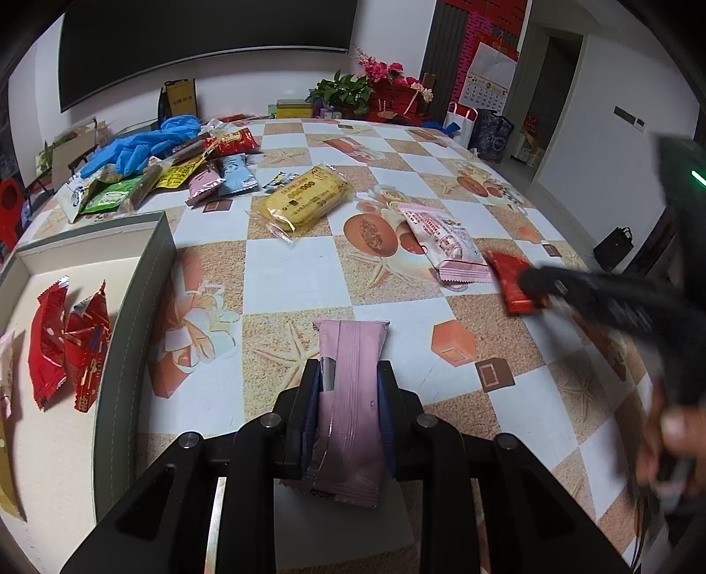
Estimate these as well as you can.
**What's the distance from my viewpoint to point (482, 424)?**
4.7 in

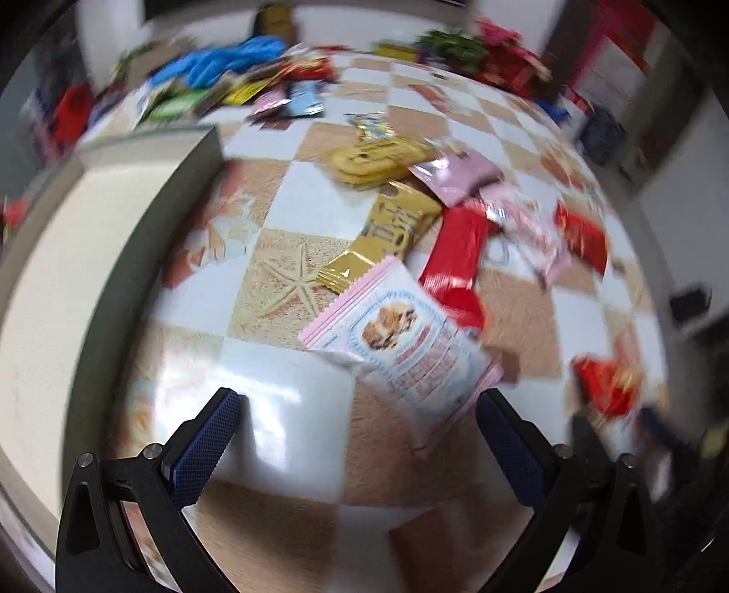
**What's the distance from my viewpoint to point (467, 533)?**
3.7 in

